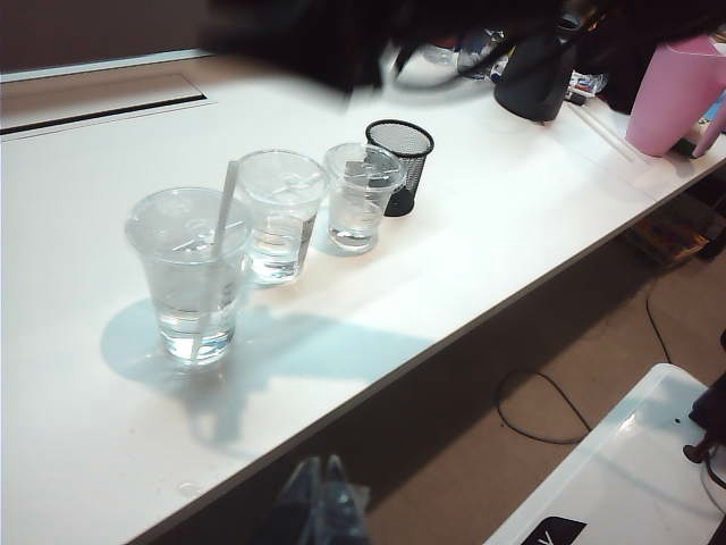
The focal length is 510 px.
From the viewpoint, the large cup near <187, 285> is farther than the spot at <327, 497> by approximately 13.2 inches.
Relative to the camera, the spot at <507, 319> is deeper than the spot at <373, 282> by 42.9 inches.
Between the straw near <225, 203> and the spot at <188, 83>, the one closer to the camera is the straw near <225, 203>.
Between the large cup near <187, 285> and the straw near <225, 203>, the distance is 2.9 inches.
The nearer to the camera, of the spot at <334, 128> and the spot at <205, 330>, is the spot at <205, 330>.
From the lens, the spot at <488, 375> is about 59.8 inches away.
